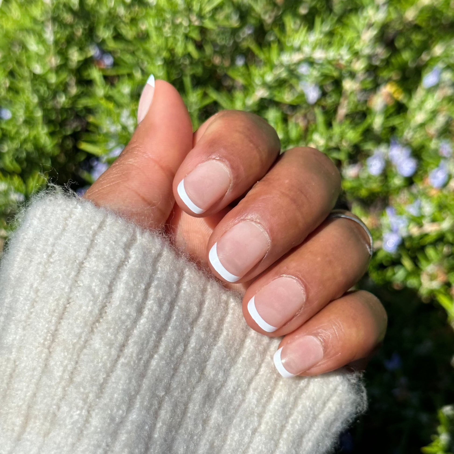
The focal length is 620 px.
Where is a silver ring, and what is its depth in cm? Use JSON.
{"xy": [357, 221], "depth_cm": 14.4}
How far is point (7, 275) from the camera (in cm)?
11.5
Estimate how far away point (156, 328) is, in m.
0.118
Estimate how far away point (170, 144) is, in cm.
13.7
